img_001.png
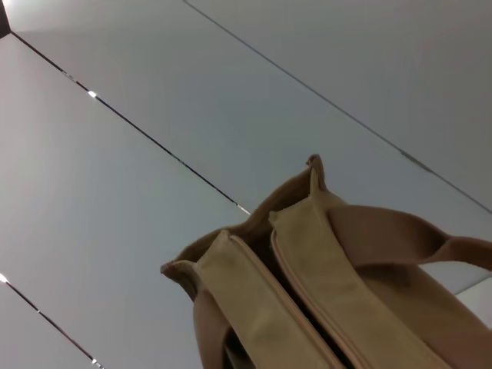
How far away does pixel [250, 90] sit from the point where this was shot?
About 71.3 centimetres
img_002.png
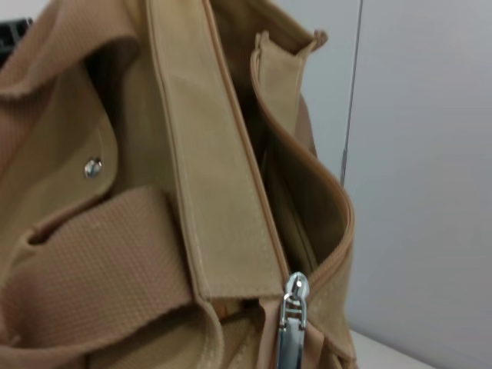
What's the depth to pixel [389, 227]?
About 48.8 centimetres
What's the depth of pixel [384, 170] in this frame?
About 49.4 centimetres
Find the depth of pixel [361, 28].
About 52.4 centimetres
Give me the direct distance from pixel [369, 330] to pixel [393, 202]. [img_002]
About 14.2 centimetres
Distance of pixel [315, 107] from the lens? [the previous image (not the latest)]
About 65.1 centimetres
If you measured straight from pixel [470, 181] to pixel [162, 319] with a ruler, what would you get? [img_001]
About 53.8 centimetres
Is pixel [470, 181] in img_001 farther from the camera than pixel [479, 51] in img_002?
Yes
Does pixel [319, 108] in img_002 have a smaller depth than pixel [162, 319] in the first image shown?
Yes
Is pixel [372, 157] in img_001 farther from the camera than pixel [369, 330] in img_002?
Yes
